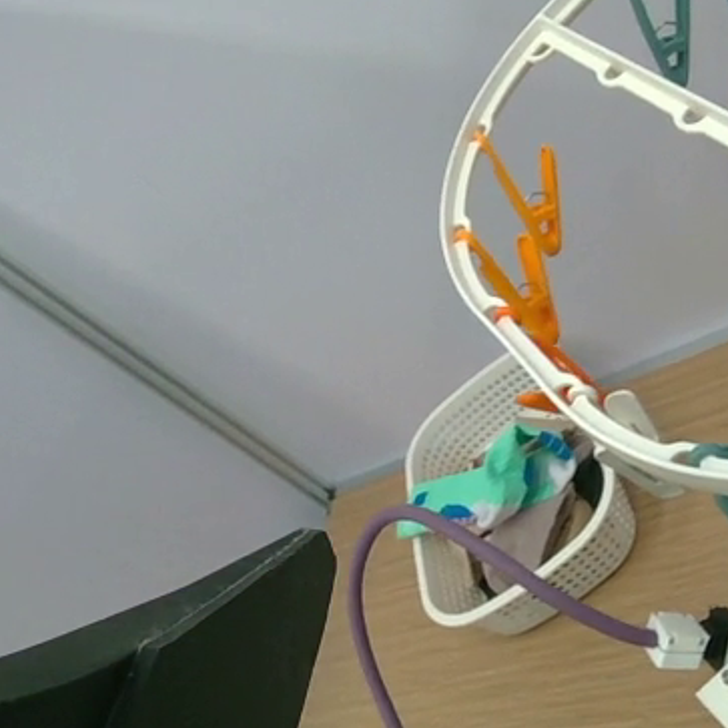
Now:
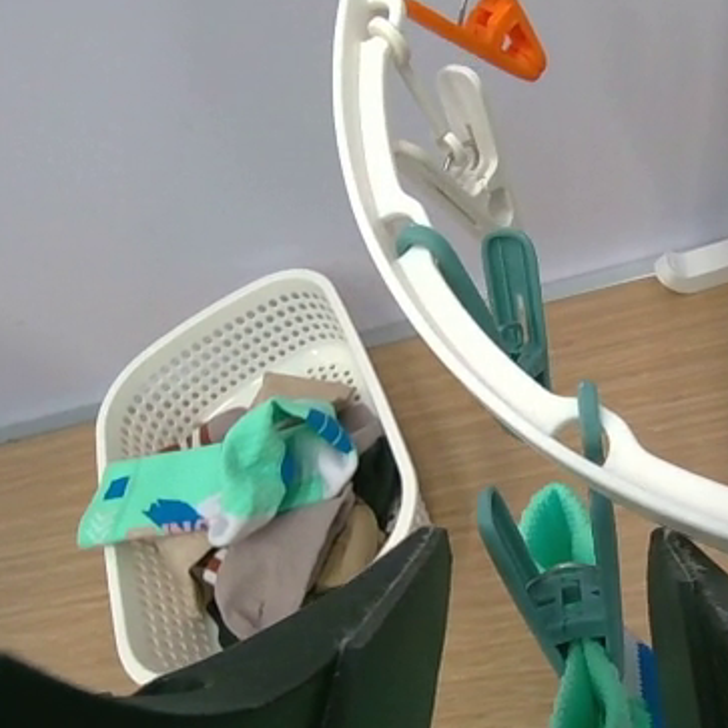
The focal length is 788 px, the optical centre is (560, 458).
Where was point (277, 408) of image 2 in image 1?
[519, 430]
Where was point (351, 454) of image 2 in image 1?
[571, 461]
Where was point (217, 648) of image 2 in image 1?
[487, 604]
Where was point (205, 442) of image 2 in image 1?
[475, 467]
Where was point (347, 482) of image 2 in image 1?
[569, 481]
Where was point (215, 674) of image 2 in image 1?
on the gripper
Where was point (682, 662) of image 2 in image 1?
on the gripper
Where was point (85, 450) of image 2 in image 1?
[397, 487]
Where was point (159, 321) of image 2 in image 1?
[444, 390]
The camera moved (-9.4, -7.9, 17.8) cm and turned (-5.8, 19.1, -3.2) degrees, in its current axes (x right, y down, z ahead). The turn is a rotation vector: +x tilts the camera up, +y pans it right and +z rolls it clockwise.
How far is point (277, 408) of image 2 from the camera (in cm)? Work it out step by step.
Match in image 1: (519, 430)
Lens distortion: small
Without the rotation = (519, 430) rotated by (5.8, -19.1, 3.2) degrees = (243, 333)
Shift in y = 333 − 408 = -75 px
Pixels from centre = 333 − 458 = -125 px
Depth = (focal length × move down − pixels from centre × move ahead) ÷ shift = (788 × (-7.9) − (-125) × 17.8) ÷ (-75) = (-6225.2 − (-2225)) ÷ (-75) = -4000.2 ÷ (-75) = 53.3 cm
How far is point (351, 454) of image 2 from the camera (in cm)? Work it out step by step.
Match in image 1: (571, 461)
Lens distortion: small
Without the rotation = (571, 461) rotated by (5.8, -19.1, 3.2) degrees = (301, 371)
Shift in y = 371 − 454 = -83 px
Pixels from centre = 371 − 458 = -87 px
Depth = (focal length × move down − pixels from centre × move ahead) ÷ shift = (788 × (-7.9) − (-87) × 17.8) ÷ (-83) = (-6225.2 − (-1548.6)) ÷ (-83) = -4676.6 ÷ (-83) = 56.3 cm
